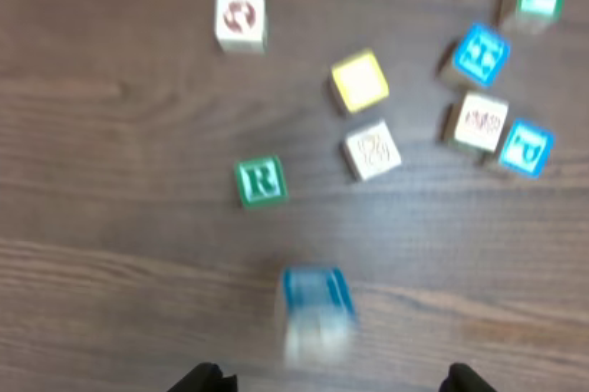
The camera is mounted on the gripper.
Query: If the image were flipped so that up becomes down, which side of the blue-faced cube near x=529, y=142 would the green-bordered cube near x=260, y=178 be on, left or right?
Result: left
Query: An arm moving in from the image's left side grabs the first object it reaches horizontally. Which is it, the blue-faced cube near x=529, y=142 or the green-bordered cube near x=260, y=178?
Result: the green-bordered cube
